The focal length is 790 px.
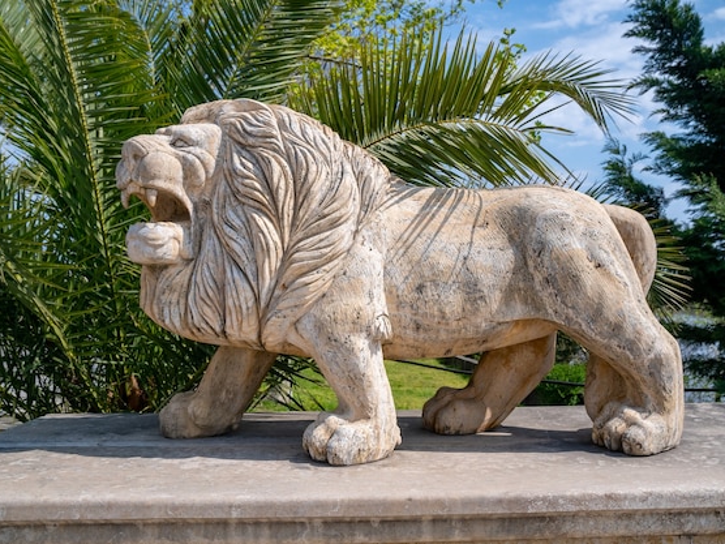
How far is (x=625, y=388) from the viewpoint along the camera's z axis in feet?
8.78

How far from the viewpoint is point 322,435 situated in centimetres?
236

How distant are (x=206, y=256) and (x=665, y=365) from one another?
4.90ft

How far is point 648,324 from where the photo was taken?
99.2 inches

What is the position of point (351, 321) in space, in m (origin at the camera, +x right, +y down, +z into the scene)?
(-0.03, 0.15, 2.41)

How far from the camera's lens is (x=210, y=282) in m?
2.44

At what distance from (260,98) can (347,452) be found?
215cm

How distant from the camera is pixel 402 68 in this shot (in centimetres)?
326

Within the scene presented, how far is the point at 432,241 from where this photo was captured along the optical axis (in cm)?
258

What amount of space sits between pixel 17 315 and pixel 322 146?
204 cm

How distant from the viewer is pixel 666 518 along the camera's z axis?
2.10 m

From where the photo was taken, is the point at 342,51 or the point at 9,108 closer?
the point at 9,108

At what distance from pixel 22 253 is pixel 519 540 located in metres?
2.49

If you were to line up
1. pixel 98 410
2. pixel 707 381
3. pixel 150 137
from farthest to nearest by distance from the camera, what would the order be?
pixel 707 381 > pixel 98 410 > pixel 150 137

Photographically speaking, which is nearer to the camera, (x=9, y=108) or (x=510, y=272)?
(x=510, y=272)

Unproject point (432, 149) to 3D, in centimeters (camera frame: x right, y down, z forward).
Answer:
(29, -52, 331)

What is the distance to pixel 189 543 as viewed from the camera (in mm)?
2007

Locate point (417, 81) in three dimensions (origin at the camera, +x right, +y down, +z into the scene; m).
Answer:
(0.24, -0.81, 3.35)

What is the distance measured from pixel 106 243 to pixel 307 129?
59.9 inches

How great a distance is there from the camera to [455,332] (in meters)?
2.56

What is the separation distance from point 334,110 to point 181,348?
1351mm

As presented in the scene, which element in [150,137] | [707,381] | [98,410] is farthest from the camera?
[707,381]

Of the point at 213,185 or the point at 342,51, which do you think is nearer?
the point at 213,185
